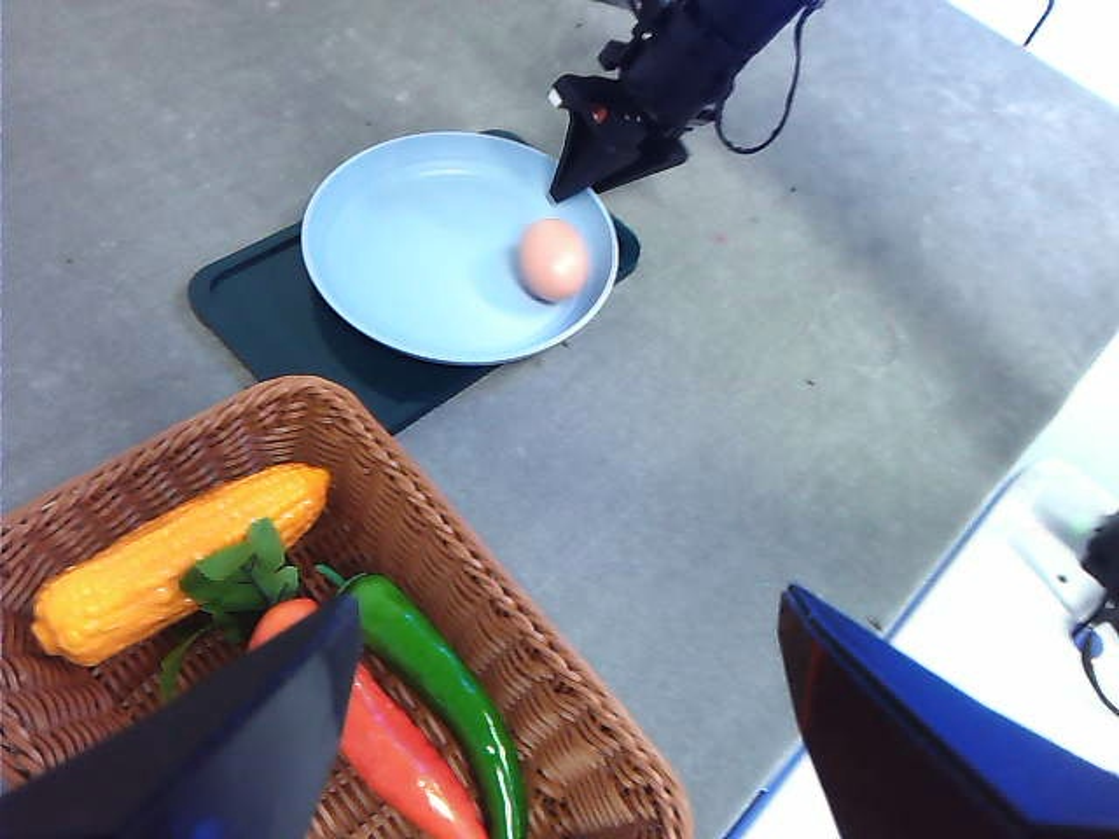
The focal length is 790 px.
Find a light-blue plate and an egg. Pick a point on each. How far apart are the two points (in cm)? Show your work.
Light-blue plate: pixel (413, 228), depth ≈ 55.3 cm
Egg: pixel (553, 261), depth ≈ 51.9 cm
Difference across the image ≈ 10.3 cm
Depth difference = 55.3 − 51.9 = 3.4 cm
Total distance = √(difference across the image² + depth difference²) = √(10.3² + 3.4²) = 10.8 cm
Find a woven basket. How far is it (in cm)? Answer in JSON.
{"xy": [597, 778], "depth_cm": 34.6}
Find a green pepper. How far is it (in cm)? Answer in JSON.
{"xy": [403, 637], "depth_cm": 36.3}
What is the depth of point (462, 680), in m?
0.36
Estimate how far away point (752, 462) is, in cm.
49.6
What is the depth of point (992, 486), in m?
0.52
